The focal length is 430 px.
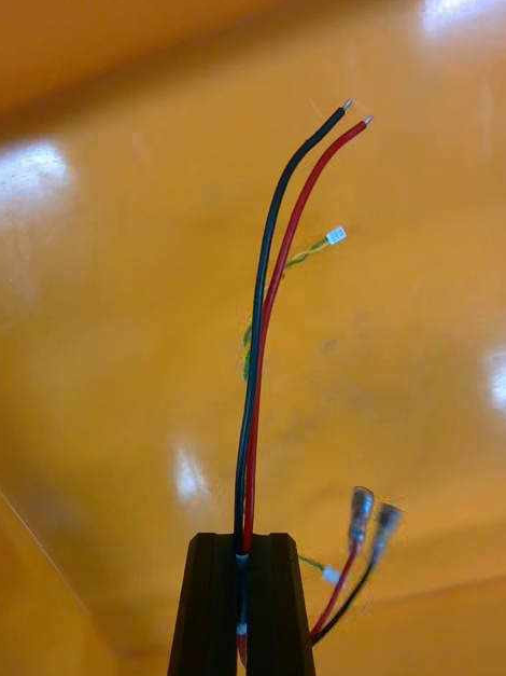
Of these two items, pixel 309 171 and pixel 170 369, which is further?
pixel 170 369

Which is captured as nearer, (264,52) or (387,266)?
(264,52)

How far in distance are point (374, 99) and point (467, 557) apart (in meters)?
0.214

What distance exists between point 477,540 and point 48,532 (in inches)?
8.31

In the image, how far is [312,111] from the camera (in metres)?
0.135

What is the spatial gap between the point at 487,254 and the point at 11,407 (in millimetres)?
197

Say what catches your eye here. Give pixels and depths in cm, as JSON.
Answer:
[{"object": "yellow bin", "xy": [102, 318], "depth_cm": 16.1}]

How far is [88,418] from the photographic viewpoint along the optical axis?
17.9 cm

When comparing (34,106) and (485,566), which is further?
(485,566)

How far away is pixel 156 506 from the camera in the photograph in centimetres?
19.8

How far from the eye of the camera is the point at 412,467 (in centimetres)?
19.2

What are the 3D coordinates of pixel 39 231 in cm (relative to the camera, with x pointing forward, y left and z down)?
(14.8, 7.6, -3.8)

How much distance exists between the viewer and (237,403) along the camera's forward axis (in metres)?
0.177

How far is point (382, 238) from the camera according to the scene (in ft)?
0.498

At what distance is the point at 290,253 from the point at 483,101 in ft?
0.253

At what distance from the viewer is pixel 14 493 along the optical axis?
194 mm

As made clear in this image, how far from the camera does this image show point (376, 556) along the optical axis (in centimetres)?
21.3

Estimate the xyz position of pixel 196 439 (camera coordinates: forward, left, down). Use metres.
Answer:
(0.184, 0.025, 0.044)
